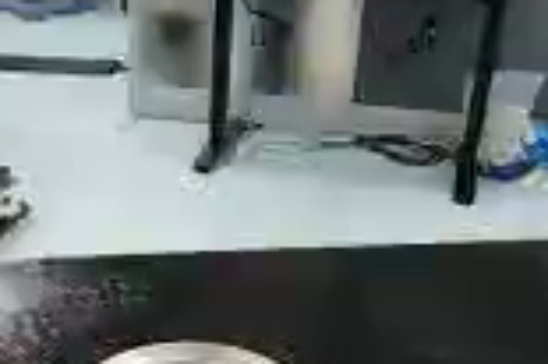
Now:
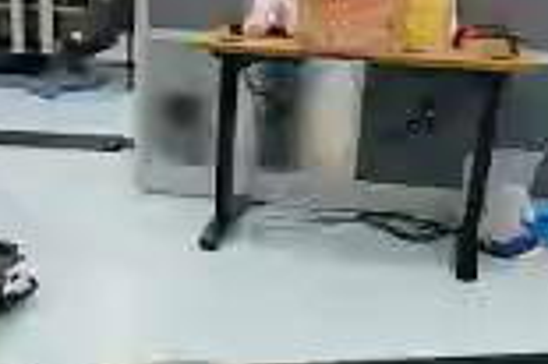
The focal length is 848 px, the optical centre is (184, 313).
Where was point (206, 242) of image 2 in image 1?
[201, 166]
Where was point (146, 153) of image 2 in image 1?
[139, 76]
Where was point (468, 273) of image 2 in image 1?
[466, 197]
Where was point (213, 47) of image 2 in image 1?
out of view
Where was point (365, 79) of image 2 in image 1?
out of view
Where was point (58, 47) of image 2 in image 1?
out of view
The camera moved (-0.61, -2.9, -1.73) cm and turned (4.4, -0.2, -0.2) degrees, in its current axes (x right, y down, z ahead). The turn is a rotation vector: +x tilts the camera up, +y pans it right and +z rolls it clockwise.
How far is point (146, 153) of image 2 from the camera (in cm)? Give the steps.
Match in image 1: (139, 76)
Lens distortion: small
With the camera's turn undone = (139, 76) rotated by (-4.4, 0.2, 0.2) degrees = (143, 145)
Parallax in y = 145 - 153 = -8 px, too small to triangulate
Depth by eye ≈ 367.4 cm
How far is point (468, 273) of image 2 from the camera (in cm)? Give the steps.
Match in image 1: (466, 197)
Lens distortion: small
With the camera's turn undone = (466, 197) rotated by (-4.4, 0.2, 0.2) degrees = (467, 264)
Parallax in y = 264 - 273 = -9 px, too small to triangulate
Depth by eye ≈ 289.4 cm
